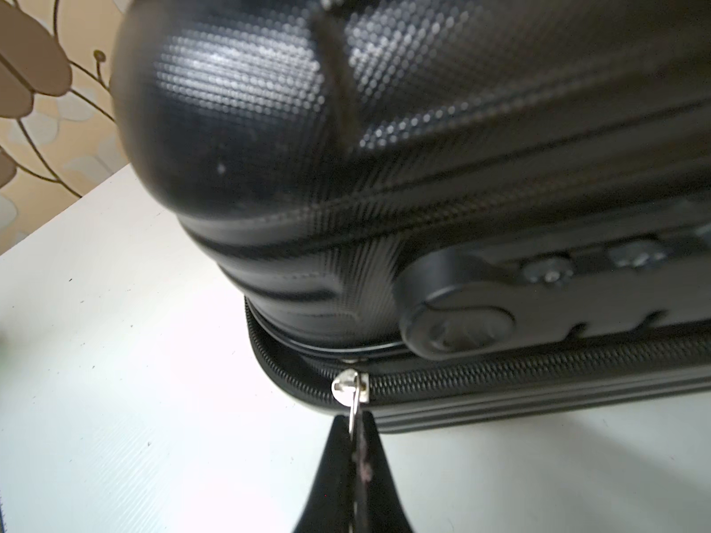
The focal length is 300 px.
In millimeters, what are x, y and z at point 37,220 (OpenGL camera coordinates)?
(-590, 79, -527)

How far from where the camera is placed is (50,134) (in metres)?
0.514

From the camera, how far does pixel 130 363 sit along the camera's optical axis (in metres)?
0.273

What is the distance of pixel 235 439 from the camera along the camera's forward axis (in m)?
0.214

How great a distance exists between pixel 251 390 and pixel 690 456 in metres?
0.265

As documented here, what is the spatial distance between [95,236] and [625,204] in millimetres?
561

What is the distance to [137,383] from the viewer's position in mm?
258

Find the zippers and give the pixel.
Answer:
[560, 371]

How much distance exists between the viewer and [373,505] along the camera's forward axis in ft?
0.212

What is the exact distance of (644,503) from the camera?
0.157 meters

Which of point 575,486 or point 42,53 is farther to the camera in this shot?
point 42,53

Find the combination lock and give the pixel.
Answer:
(560, 294)

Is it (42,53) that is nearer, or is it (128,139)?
(128,139)

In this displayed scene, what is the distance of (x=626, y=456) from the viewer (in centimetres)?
16.8

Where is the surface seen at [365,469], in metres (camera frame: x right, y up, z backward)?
(0.002, -0.046, -0.074)

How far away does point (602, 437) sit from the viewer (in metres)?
0.175

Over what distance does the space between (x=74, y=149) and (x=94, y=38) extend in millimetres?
192

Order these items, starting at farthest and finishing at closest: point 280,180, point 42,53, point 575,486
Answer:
1. point 42,53
2. point 575,486
3. point 280,180
